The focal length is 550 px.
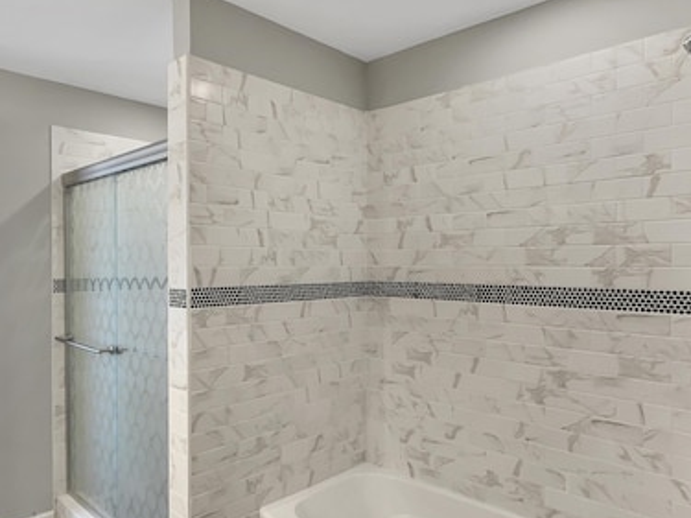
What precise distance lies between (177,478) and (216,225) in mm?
949

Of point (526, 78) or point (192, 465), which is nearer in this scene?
point (192, 465)

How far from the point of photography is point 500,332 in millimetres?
2286

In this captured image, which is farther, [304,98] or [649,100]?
[304,98]

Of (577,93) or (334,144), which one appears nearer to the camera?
(577,93)

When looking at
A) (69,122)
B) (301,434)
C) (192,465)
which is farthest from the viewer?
(69,122)

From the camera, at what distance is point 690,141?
76.5 inches

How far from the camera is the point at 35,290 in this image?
2673mm

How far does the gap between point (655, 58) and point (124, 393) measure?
7.88 feet

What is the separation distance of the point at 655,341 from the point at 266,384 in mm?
1356

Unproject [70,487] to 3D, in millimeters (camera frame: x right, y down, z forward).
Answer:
(-1496, 1243, 2683)

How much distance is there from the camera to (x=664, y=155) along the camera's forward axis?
198 centimetres

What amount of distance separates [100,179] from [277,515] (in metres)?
1.78

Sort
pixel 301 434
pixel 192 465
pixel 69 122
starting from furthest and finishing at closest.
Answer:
1. pixel 69 122
2. pixel 301 434
3. pixel 192 465

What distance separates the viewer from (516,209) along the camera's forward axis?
7.47ft

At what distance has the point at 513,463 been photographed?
221cm

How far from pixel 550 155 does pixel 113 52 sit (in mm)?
1905

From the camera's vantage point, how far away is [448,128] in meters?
2.50

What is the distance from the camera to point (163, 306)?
2208mm

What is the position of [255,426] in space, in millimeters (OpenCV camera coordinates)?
(-363, 671, 2094)

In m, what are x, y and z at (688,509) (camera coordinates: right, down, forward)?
(1.09, 0.82, 1.85)

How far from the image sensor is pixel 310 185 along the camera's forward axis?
95.2 inches

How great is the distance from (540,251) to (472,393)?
629mm
